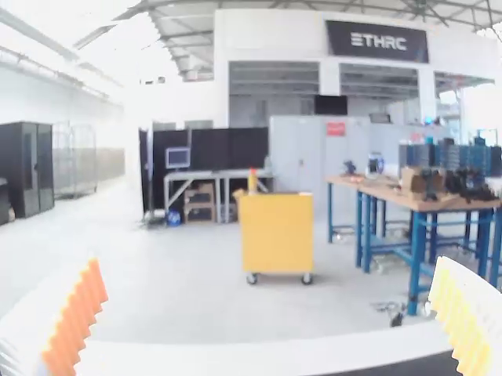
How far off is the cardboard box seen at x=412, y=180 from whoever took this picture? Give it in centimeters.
338.3 cm
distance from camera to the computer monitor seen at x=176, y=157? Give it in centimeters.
814.9 cm
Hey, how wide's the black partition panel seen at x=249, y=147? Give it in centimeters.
72.5 cm
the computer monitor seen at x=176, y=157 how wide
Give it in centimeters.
48.2 cm
